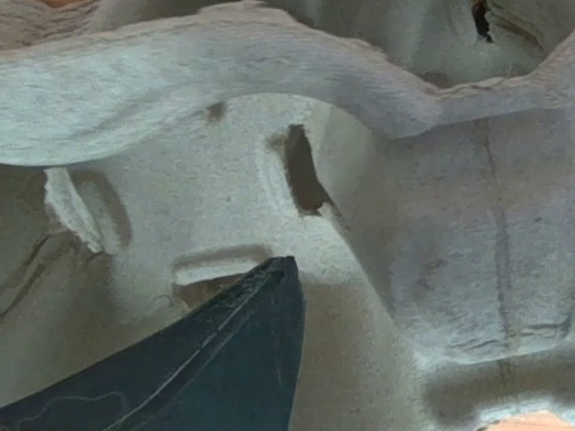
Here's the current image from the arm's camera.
The surface at x=548, y=281 has a depth from the camera of 11.9 cm.
Between the surface at x=277, y=334 and the surface at x=462, y=170, the distance is 4.0 cm.
The surface at x=524, y=305 is at a depth of 12.1 cm.
Seen from the camera, the surface at x=462, y=170 lies at a depth of 11.2 cm.
distance from the surface at x=548, y=281 to the surface at x=462, y=126 is roughly 2.8 cm
The distance from the camera to the surface at x=462, y=126 is 11.1 cm.
From the lens, the surface at x=277, y=334 is about 13.0 cm away.
